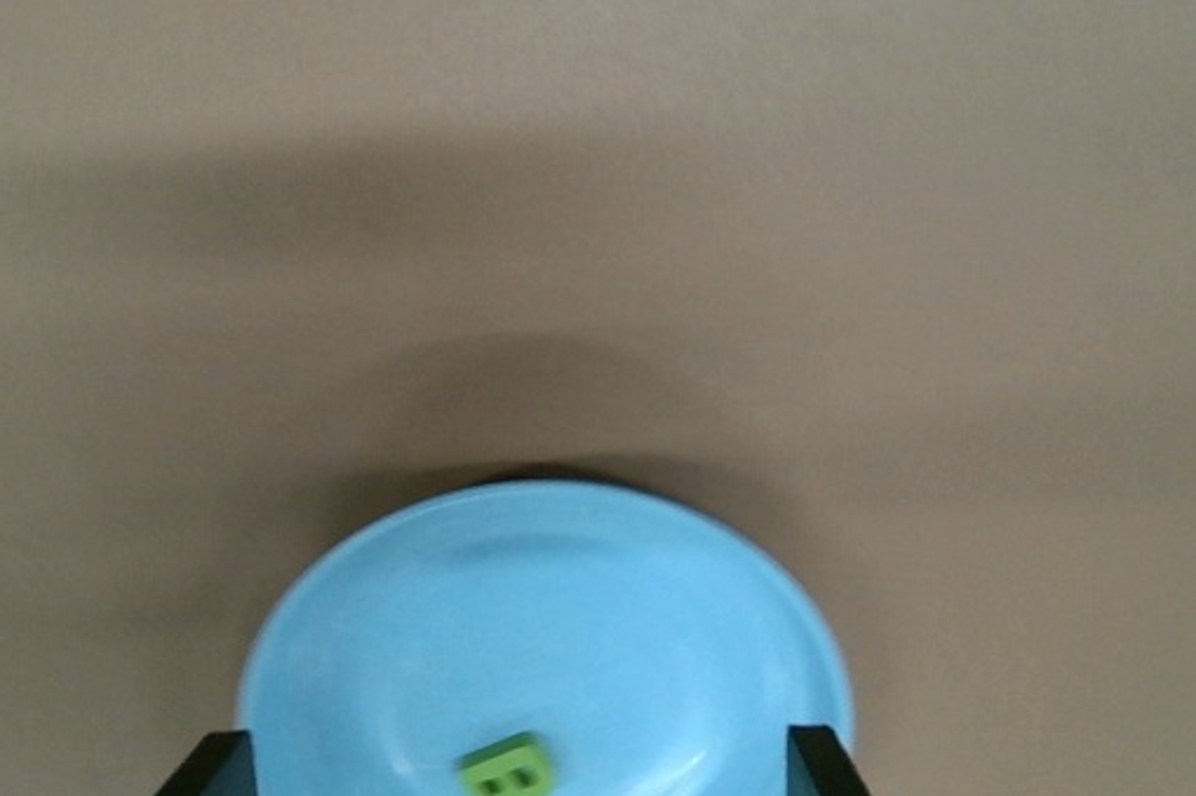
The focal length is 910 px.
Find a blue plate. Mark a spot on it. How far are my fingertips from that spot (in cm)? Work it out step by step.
Where the fingertips would meet: at (521, 745), depth ≈ 16.4 cm
Blue plate: at (520, 703), depth ≈ 31.2 cm
Ahead = object depth − fingertip depth = 31.2 − 16.4 = 14.8 cm
Right of the fingertips ≈ -1.0 cm
Down from the fingertips ≈ 3.9 cm
Total distance = √(ahead² + right² + down²) = √(14.8² + (-1.0)² + 3.9²) = 15.3 cm
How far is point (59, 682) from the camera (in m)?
0.310
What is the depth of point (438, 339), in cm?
27.0
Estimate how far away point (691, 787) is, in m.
0.324
